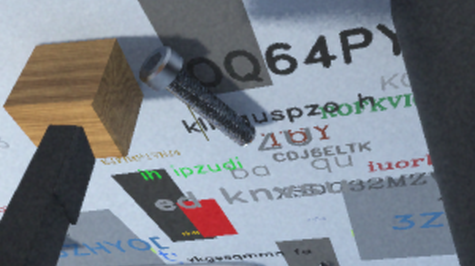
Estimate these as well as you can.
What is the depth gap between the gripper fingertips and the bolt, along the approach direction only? 1.7 inches.
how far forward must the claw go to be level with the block 1.1 inches.
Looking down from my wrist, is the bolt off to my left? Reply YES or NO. YES.
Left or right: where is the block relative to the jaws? Left.
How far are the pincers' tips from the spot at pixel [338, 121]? 3.2 inches.
